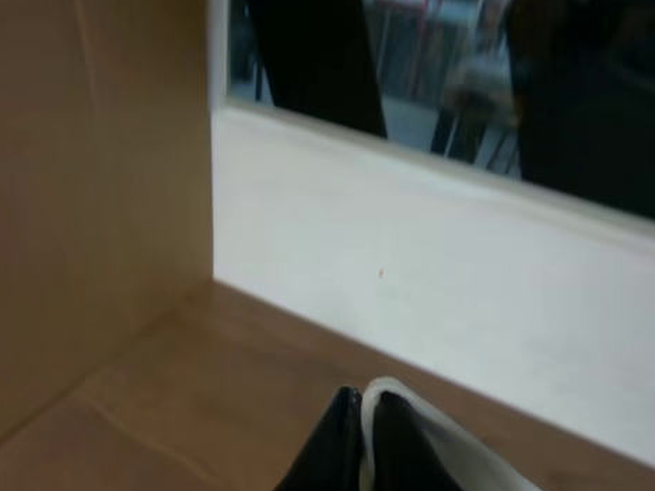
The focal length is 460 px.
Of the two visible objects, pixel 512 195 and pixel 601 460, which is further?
pixel 601 460

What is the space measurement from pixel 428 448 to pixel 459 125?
2.147 ft

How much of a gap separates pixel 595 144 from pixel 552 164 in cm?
6.0

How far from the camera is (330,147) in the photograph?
2.377 ft

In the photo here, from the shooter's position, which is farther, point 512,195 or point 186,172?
point 186,172

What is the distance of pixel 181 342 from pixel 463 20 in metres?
0.686

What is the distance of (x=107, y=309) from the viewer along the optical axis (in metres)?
0.735

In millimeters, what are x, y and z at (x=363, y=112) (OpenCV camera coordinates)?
(58, -211, 719)

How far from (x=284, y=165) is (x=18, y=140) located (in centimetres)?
37.4

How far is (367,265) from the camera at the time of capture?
0.793 metres

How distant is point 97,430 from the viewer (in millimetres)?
664

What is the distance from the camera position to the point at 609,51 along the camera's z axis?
53.8 cm

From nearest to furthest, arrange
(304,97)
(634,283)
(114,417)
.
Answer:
(634,283) < (114,417) < (304,97)

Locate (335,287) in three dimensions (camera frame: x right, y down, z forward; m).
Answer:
(0.016, 0.078, 0.849)

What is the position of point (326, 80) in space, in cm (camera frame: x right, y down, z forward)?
(0.0, -26.2, 72.3)

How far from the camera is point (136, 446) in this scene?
650 mm

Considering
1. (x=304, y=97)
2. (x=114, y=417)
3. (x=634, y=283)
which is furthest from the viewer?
(x=304, y=97)

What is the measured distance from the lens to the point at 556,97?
1.924 ft

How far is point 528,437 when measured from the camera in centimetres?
72.7

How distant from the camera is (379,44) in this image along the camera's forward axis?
0.661 meters

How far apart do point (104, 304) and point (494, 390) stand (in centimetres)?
66.5

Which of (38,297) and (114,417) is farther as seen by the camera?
(114,417)

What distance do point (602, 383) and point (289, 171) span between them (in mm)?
614
